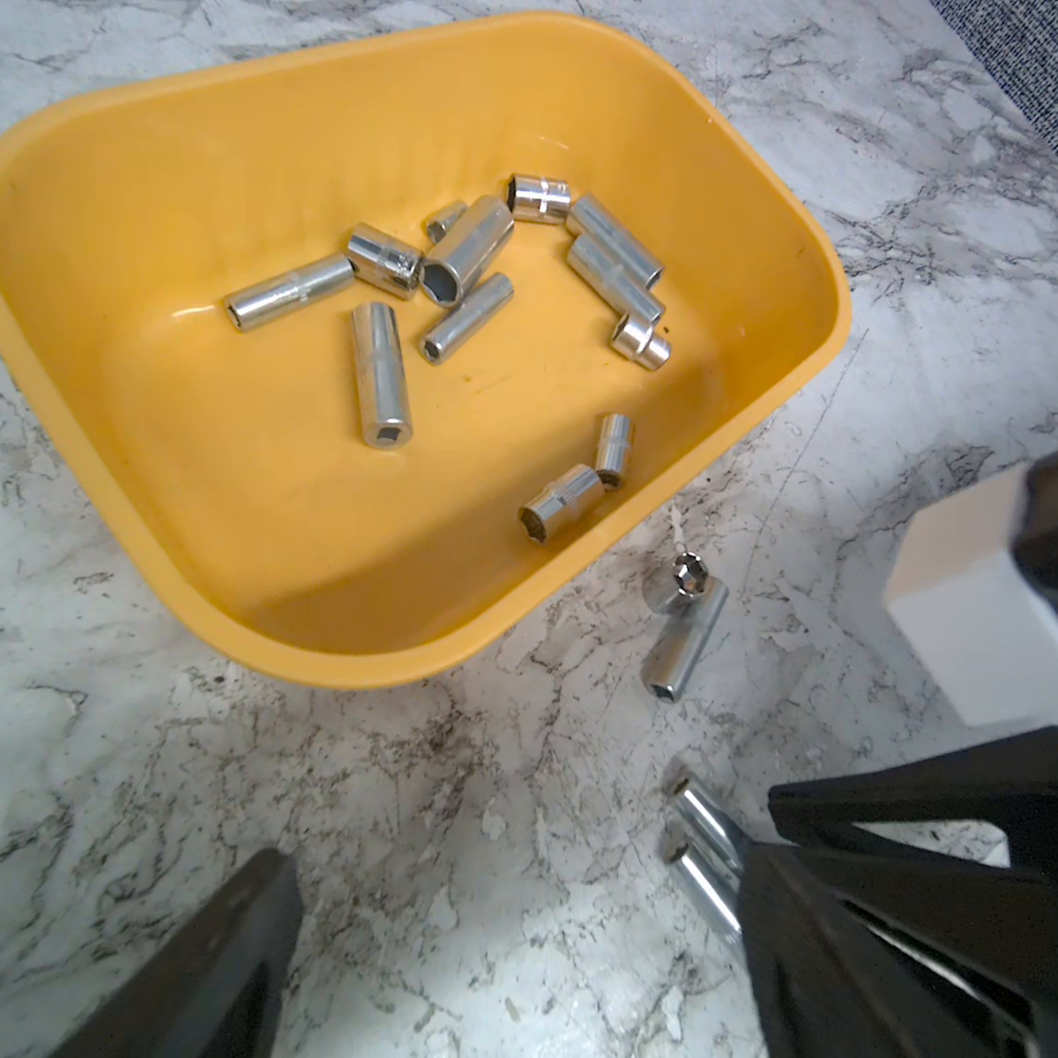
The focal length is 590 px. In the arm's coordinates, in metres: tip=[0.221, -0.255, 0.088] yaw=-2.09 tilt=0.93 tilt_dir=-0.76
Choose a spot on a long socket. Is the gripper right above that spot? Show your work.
Long socket: at (382, 387)
Spot straight below the gripper: (427, 852)
Error right in the picture ≈ -0.024 m
Error up in the picture ≈ 0.128 m
Picture right, in the arm's axes = (cos(yaw), sin(yaw)) = (cos(-2.09), sin(-2.09)) = (-0.496, -0.868)
Picture up, in the arm's axes = (-sin(yaw), cos(yaw)) = (0.868, -0.496)
Move = error right × picture right + error up × picture up = -0.024 × (-0.496, -0.868) + 0.128 × (0.868, -0.496) = (0.123, -0.043) m
Goal = tip + move = (0.221, -0.255) + (0.123, -0.043) = (0.344, -0.298) m
Length of the move = √(0.123² + (-0.043)²) = 0.130 m
Lined up (within 0.02 m)? 0.130 ≥ 0.02, so no
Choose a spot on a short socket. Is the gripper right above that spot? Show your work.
Short socket: at (382, 258)
Spot straight below the gripper: (427, 852)
Error right in the picture ≈ -0.028 m
Error up in the picture ≈ 0.178 m
Picture right, in the arm's axes = (cos(yaw), sin(yaw)) = (cos(-2.09), sin(-2.09)) = (-0.496, -0.868)
Picture up, in the arm's axes = (-sin(yaw), cos(yaw)) = (0.868, -0.496)
Move = error right × picture right + error up × picture up = -0.028 × (-0.496, -0.868) + 0.178 × (0.868, -0.496) = (0.168, -0.064) m
Goal = tip + move = (0.221, -0.255) + (0.168, -0.064) = (0.389, -0.319) m
Length of the move = √(0.168² + (-0.064)²) = 0.180 m
Lined up (within 0.02 m)? 0.180 ≥ 0.02, so no
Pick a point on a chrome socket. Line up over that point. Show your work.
Chrome socket: at (306, 284)
Spot straight below the gripper: (427, 852)
Error right in the picture ≈ -0.052 m
Error up in the picture ≈ 0.165 m
Picture right, in the arm's axes = (cos(yaw), sin(yaw)) = (cos(-2.09), sin(-2.09)) = (-0.496, -0.868)
Picture up, in the arm's axes = (-sin(yaw), cos(yaw)) = (0.868, -0.496)
Move = error right × picture right + error up × picture up = -0.052 × (-0.496, -0.868) + 0.165 × (0.868, -0.496) = (0.169, -0.037) m
Goal = tip + move = (0.221, -0.255) + (0.169, -0.037) = (0.390, -0.292) m
Length of the move = √(0.169² + (-0.037)²) = 0.173 m
Lined up to begin with (within 0.02 m)? 0.173 ≥ 0.02, so no
